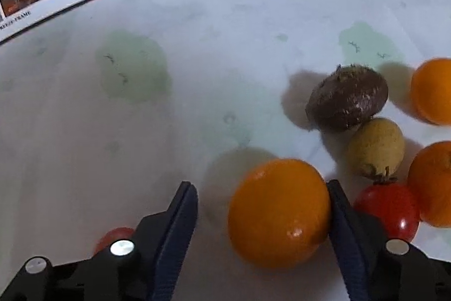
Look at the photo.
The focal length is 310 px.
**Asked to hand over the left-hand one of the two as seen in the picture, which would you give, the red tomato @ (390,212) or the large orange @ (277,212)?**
The large orange.

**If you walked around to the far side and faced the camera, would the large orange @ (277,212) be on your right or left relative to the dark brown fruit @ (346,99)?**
Right.

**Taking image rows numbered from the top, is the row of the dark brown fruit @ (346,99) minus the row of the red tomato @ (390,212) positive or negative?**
Negative.

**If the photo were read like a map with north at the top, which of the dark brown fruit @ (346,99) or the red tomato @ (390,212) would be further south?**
The red tomato.

